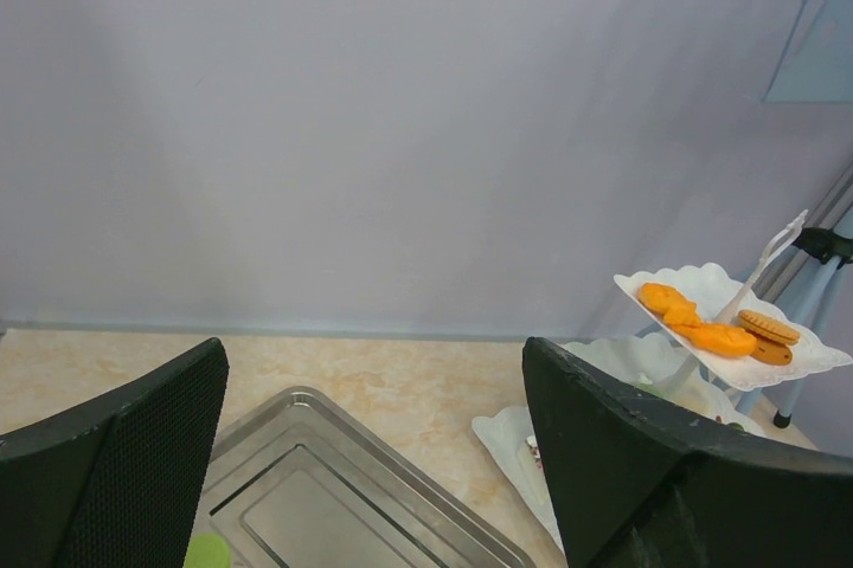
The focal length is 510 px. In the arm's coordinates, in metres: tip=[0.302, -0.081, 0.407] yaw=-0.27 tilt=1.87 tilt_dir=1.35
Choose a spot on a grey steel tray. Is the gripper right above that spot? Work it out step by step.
Grey steel tray: pixel (315, 502)
Going straight down, the gripper lands: below the picture
Offset right in the picture ≈ 0.008 m
Offset up in the picture ≈ 0.207 m
Picture right, in the arm's axes = (cos(yaw), sin(yaw)) = (cos(-0.27), sin(-0.27)) = (0.964, -0.267)
Picture up, in the arm's axes = (-sin(yaw), cos(yaw)) = (0.267, 0.964)
Move = offset right × picture right + offset up × picture up = 0.008 × (0.964, -0.267) + 0.207 × (0.267, 0.964) = (0.063, 0.197) m
Target = tip + move = (0.302, -0.081) + (0.063, 0.197) = (0.365, 0.116) m
Distance to move = √(0.063² + 0.197²) = 0.207 m
Lined up (within 0.02 m)? 0.207 ≥ 0.02, so no
